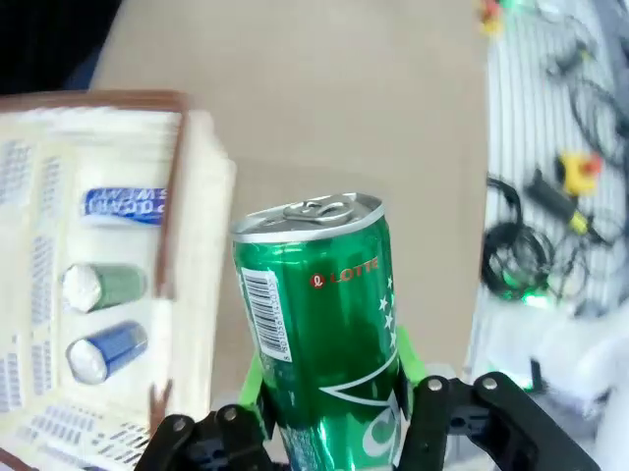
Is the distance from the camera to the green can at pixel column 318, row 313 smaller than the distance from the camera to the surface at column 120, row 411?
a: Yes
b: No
a
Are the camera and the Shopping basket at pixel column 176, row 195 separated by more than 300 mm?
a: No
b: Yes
a
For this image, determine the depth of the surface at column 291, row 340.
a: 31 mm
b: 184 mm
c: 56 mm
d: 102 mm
d
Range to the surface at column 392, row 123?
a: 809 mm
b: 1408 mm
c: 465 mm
c
